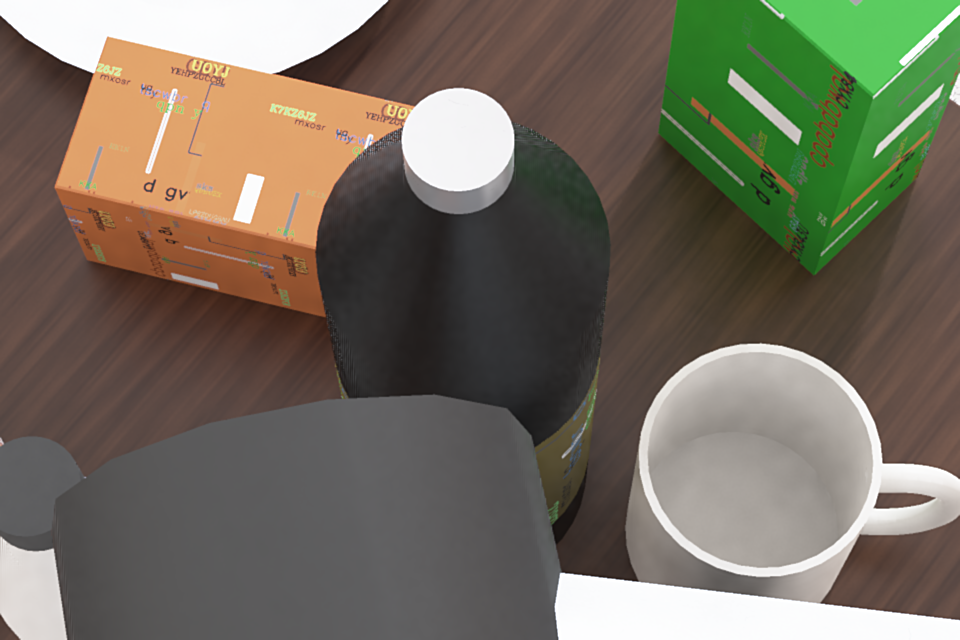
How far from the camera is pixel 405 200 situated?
66.4 centimetres

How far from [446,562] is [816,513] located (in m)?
0.456

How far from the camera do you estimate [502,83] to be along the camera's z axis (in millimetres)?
990

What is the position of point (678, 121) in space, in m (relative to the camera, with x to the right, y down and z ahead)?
(0.079, -0.079, 0.955)

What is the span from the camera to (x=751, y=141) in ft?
2.991

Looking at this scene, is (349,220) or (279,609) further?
(349,220)

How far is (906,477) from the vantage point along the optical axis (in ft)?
2.761

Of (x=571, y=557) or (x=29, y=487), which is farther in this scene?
(x=571, y=557)

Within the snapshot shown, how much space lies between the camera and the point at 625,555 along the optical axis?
3.023ft

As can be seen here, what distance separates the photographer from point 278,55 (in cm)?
97.3

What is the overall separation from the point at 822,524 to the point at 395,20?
274 mm

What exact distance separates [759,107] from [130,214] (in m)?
0.238

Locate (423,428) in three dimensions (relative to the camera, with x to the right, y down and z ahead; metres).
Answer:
(-0.012, 0.022, 0.498)

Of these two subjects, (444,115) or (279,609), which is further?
(444,115)

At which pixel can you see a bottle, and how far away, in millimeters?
(472, 277), 672 millimeters

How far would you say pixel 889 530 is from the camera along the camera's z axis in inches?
35.30

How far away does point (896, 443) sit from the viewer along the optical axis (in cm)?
93.6

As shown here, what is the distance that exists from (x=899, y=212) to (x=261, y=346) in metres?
0.262
